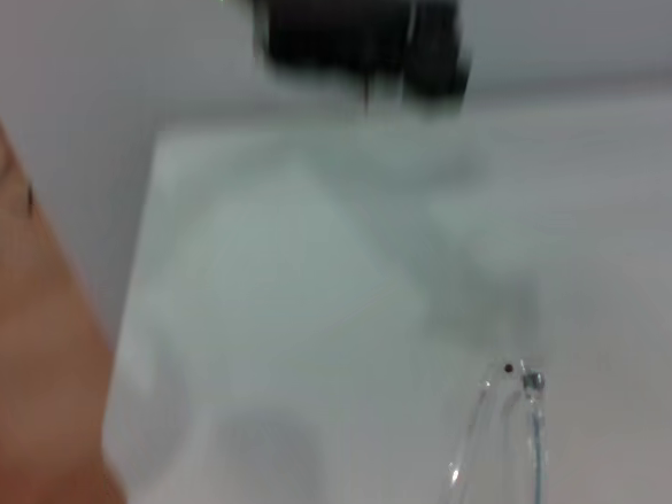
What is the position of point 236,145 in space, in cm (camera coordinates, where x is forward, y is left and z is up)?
(66.9, 9.6, 10.3)

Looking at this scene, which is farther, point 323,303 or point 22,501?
point 22,501

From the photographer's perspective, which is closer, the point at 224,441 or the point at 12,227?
the point at 224,441

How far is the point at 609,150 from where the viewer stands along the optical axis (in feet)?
2.058

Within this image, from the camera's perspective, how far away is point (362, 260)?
0.526m

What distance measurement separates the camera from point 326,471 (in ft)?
1.303

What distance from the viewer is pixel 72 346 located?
1423 mm

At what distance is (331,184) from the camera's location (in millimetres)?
603

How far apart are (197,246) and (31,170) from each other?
0.344 metres

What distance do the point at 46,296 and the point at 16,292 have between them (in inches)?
2.78

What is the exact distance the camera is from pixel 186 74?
721 mm

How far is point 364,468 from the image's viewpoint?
1.302ft

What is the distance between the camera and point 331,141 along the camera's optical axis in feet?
2.145

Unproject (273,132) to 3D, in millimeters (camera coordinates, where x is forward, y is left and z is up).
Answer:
(679, 60, 116)

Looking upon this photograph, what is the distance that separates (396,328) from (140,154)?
424 millimetres

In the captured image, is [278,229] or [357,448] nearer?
[357,448]

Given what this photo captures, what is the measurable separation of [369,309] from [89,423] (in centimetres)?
96.6

